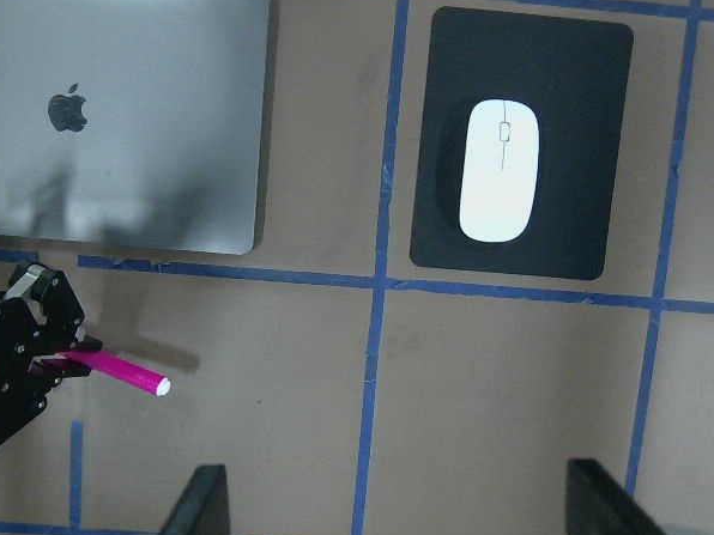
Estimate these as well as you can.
Q: How far is the surface at (50, 212) from where the picture was taken, in centimeters? Leave out the unit.
A: 44.6
Q: Say whether the surface at (636, 493) is located less than 33 cm from the camera that shot this.
A: no
Q: Taking 90 cm as the threshold, is the surface at (504, 70) beyond it from the camera?
A: no
Q: what is distance of the surface at (284, 169) to the camera
(in centimeters) Leave out the unit.
A: 45.6
Q: Work out how far the surface at (316, 423) is from the camera's viewpoint. (in centimeters) Leave out the unit.
A: 47.8
Q: Depth estimate for the surface at (104, 163), please. (in centimeters) Leave out the unit.
A: 44.4
